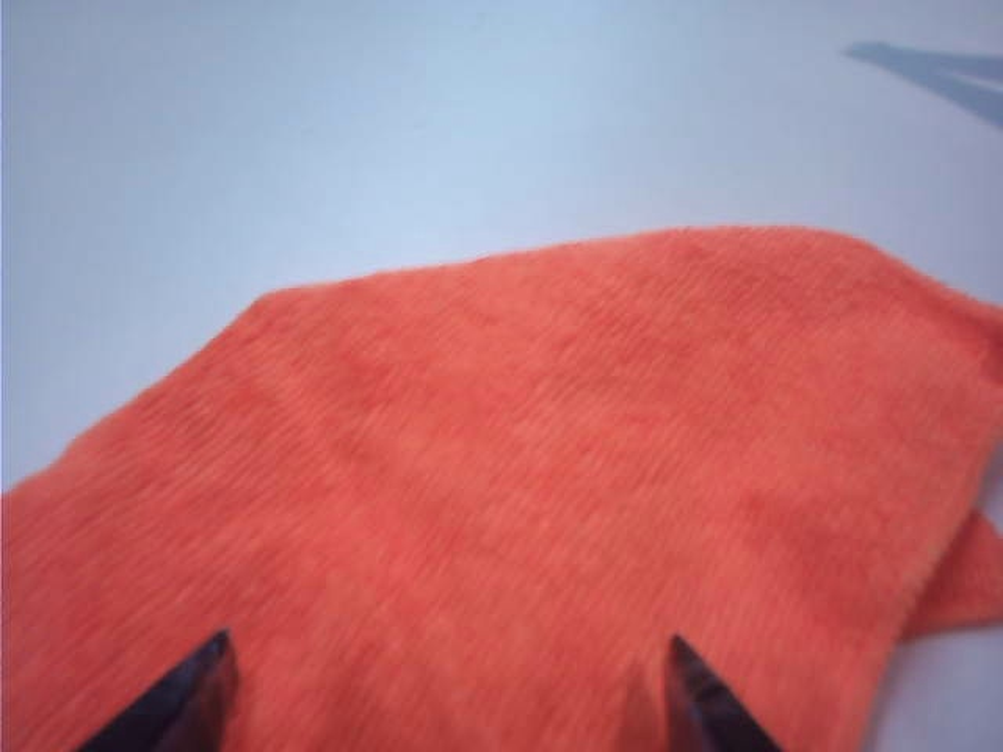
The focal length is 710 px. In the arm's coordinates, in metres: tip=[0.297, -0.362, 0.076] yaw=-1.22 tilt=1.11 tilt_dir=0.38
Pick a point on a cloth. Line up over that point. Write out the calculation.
Cloth: pixel (450, 492)
Going straight down, the gripper lands at: (465, 703)
Gap right in the picture ≈ -0.005 m
Gap up in the picture ≈ 0.038 m
Picture right, in the arm's axes = (cos(yaw), sin(yaw)) = (cos(-1.22), sin(-1.22)) = (0.344, -0.939)
Picture up, in the arm's axes = (-sin(yaw), cos(yaw)) = (0.939, 0.344)
Move = gap right * picture right + gap up * picture up = -0.005 * (0.344, -0.939) + 0.038 * (0.939, 0.344) = (0.034, 0.018) m
Target = tip + move = (0.297, -0.362) + (0.034, 0.018) = (0.331, -0.344) m
Distance to move = sqrt(0.034^2 + 0.018^2) = 0.038 m
Lined up already (within 0.02 m)? 0.038 >= 0.02, so no
